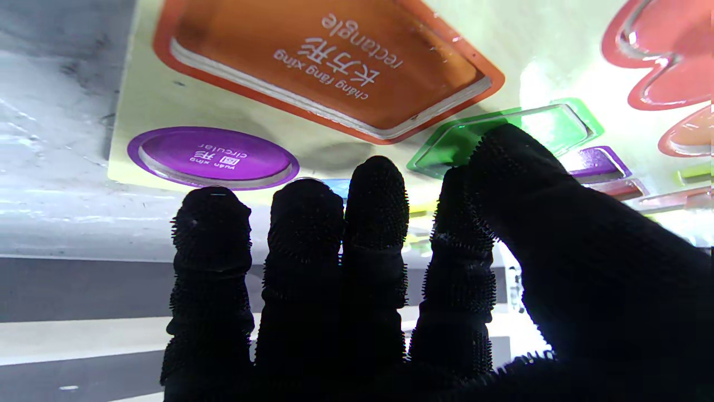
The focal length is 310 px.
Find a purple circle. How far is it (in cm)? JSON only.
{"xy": [214, 159], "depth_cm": 9.7}
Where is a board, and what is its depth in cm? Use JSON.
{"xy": [167, 95], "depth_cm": 6.5}
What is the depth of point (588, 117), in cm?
8.3
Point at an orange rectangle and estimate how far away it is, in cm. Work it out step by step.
Location: (329, 72)
Edge pixels: (181, 72), (500, 72)
Apparent size = 500 - 181 = 319 px
Actual size ≈ 6.4 cm
Distance = focal length * actual size / apparent size = 310 * 6.4 / 319 = 6.2 cm
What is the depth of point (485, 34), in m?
0.054
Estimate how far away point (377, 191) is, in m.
0.094
